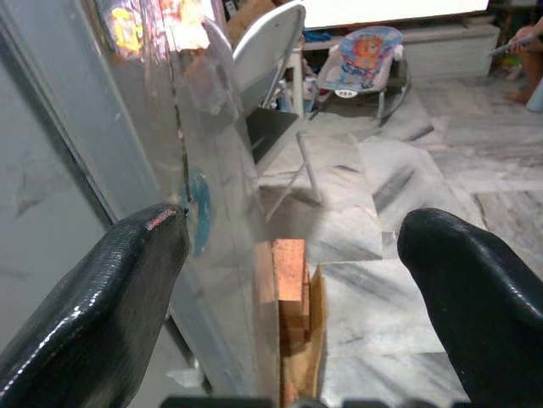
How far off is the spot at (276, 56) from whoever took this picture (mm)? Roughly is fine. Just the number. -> 940
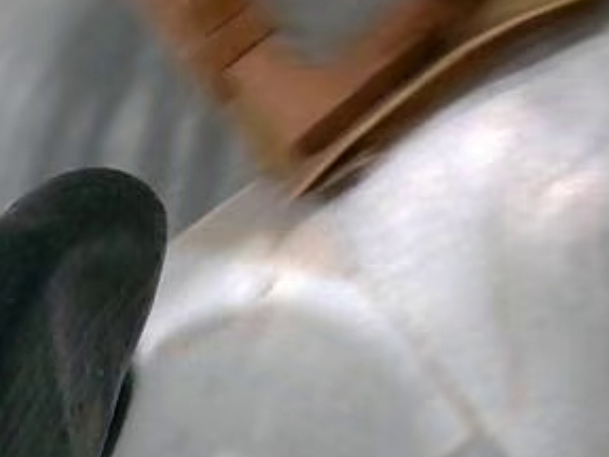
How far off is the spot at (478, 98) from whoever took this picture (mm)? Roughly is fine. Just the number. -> 729
